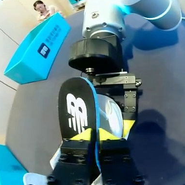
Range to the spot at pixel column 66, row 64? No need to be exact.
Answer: Around 15 inches
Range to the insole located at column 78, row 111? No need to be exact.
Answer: Around 5 inches
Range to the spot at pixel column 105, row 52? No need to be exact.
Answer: Around 5 inches
